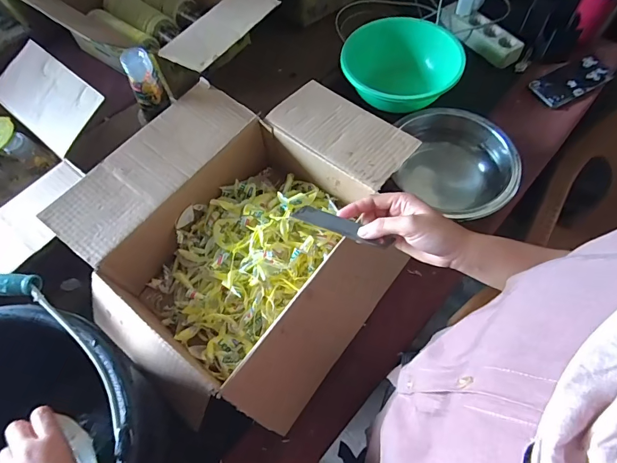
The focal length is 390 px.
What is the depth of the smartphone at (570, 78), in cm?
81.8
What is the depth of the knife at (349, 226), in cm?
39.9
